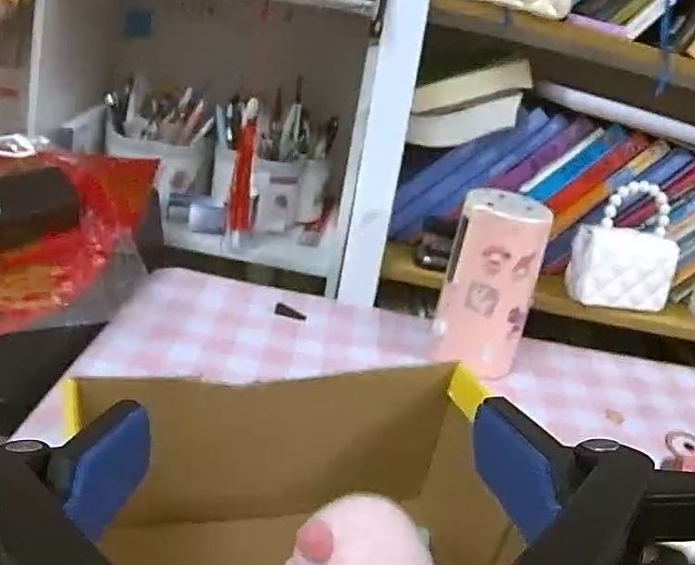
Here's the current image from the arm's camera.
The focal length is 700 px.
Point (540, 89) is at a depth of 73.1cm.
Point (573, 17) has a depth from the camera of 65.2cm.
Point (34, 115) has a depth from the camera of 74.8cm.
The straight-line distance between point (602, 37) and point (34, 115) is 63.9cm.
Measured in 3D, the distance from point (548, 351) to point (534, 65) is 31.7cm.
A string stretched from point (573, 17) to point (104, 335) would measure 55.3cm.
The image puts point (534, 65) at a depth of 74.0cm.
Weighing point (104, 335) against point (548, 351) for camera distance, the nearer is point (104, 335).
